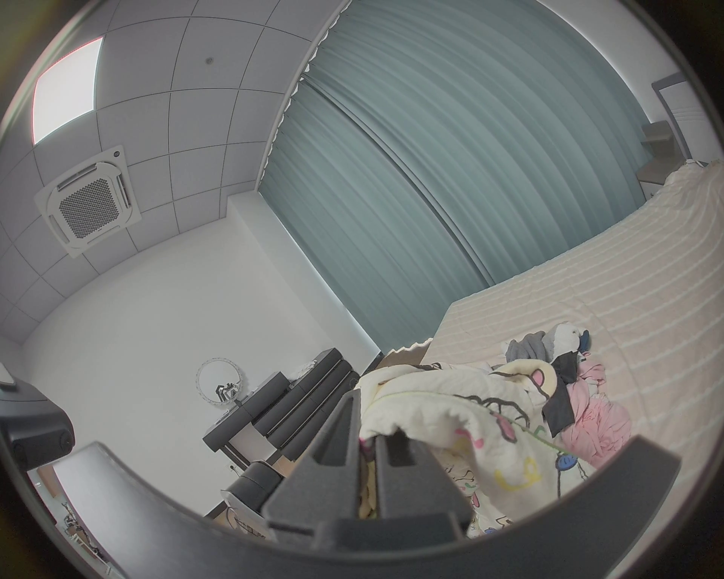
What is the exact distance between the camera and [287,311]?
239.7cm

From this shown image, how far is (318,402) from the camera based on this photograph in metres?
1.83

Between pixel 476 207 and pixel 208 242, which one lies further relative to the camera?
pixel 208 242

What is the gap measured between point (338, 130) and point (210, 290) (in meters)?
2.18

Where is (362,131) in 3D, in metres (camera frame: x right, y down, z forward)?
(0.005, -1.254, 1.287)

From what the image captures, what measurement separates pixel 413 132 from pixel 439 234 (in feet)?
2.49

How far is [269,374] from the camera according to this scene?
197.4 centimetres

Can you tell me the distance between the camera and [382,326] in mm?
2237

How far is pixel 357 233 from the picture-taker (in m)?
1.82

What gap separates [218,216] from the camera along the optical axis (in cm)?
229.1

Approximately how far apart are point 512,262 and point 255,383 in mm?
2620

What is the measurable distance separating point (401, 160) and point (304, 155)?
106.6 centimetres

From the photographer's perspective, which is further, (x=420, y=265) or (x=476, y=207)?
(x=420, y=265)

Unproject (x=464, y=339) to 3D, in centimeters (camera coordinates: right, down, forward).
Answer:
(50.5, 24.5, 88.0)

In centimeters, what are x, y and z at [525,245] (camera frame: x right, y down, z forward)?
(108.6, -28.9, 104.1)

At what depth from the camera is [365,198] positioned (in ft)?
5.18

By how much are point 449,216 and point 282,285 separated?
1.90m

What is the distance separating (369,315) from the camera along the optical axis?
2280 mm

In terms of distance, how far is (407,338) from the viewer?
210.1cm

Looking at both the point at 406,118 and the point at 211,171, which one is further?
the point at 211,171

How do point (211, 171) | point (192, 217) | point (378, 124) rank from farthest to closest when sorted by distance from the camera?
point (192, 217)
point (211, 171)
point (378, 124)

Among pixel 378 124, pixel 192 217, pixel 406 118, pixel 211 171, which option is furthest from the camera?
pixel 192 217

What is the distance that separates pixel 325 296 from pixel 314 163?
4.926 ft
